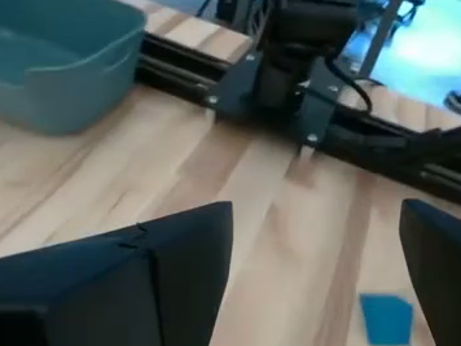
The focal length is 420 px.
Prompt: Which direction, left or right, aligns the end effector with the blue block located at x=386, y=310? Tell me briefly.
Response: Going by the photo, right.

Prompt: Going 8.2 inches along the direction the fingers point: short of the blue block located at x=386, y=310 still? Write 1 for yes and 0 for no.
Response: 0

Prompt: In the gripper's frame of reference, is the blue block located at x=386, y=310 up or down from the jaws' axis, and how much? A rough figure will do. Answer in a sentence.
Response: Offset is 6 inches down.

